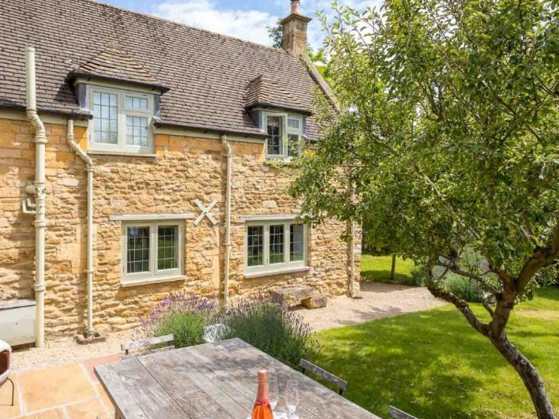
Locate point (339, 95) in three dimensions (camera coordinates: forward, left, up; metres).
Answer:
(6.39, -0.95, 1.88)

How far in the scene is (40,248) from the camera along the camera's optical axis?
7173 millimetres

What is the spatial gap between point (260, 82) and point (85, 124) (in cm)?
532

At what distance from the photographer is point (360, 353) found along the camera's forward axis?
7.93m

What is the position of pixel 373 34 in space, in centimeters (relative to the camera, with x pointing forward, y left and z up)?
(520, -123, 234)

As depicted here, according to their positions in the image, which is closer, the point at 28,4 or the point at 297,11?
the point at 28,4

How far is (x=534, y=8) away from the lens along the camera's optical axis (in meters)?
3.75

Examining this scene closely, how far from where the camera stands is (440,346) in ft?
28.2

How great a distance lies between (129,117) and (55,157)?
1906 mm

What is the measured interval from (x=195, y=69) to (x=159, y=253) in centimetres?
558

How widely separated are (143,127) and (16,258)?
3906 millimetres

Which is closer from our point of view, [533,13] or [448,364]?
[533,13]

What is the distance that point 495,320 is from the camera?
17.1 feet

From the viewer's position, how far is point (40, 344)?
7207mm

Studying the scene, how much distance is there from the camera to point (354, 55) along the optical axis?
19.1 ft

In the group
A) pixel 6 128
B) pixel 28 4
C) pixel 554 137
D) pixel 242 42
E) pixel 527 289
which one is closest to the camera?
pixel 554 137

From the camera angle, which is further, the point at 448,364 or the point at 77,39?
the point at 77,39

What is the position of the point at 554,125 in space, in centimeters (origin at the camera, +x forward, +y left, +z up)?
(413, -272, 84)

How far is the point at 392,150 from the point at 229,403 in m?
3.74

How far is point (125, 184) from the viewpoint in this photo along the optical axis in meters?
8.38

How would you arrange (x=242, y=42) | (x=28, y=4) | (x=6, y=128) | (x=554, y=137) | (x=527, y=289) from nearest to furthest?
(x=554, y=137), (x=527, y=289), (x=6, y=128), (x=28, y=4), (x=242, y=42)

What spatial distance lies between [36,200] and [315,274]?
26.3ft

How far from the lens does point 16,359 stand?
21.8 ft
